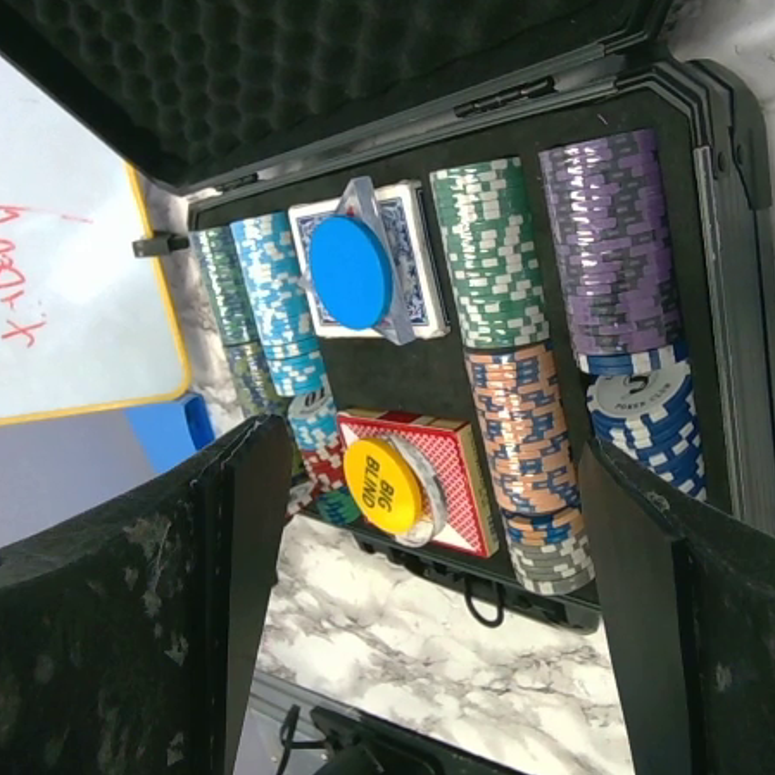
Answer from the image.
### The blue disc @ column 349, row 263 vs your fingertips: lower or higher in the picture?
higher

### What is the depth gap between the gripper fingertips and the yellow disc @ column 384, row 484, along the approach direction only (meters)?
0.084 meters

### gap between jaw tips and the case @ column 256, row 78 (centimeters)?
24.0 centimeters

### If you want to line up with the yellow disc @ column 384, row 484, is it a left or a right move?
left

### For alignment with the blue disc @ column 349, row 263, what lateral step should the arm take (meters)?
left 0.038 meters

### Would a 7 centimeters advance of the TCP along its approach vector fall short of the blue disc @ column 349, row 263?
yes

